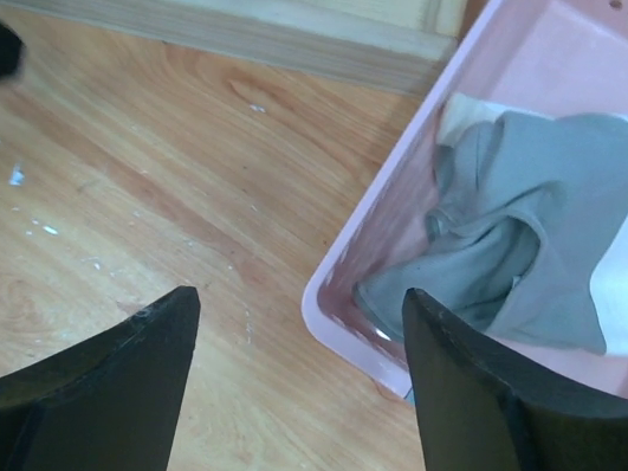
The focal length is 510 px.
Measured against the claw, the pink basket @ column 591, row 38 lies right.
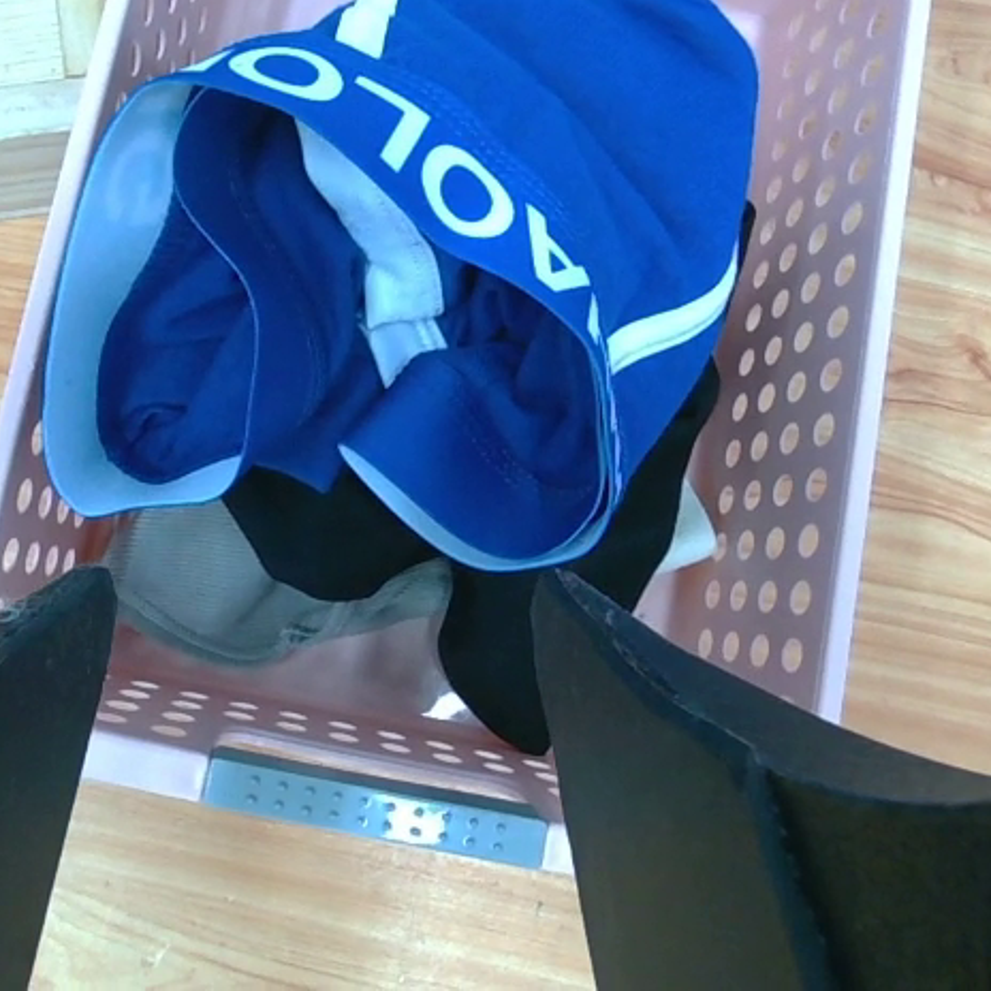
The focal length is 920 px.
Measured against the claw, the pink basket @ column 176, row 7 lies left.
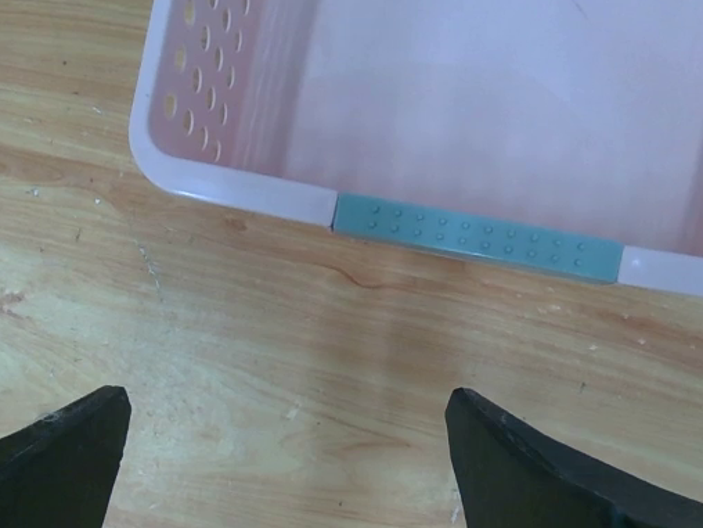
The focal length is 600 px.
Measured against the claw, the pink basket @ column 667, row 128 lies right.
